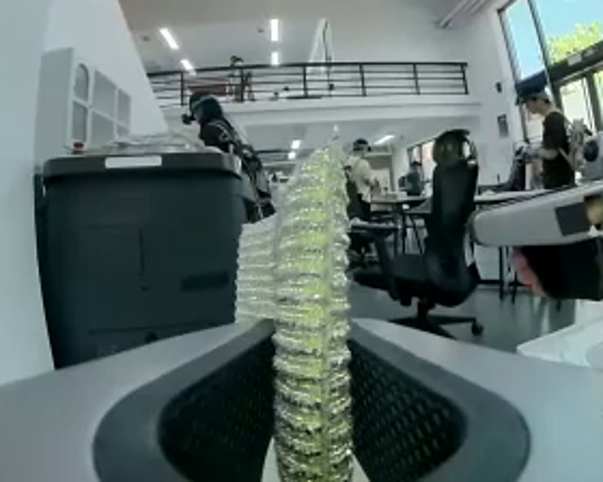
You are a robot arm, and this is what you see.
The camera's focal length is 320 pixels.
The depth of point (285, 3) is 485 cm.
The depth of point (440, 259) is 142 cm.
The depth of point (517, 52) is 472 cm.
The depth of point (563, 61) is 382 cm.
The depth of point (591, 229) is 16 cm.
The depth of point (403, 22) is 529 cm.
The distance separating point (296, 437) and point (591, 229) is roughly 19 cm.
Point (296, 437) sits 10 cm from the camera.
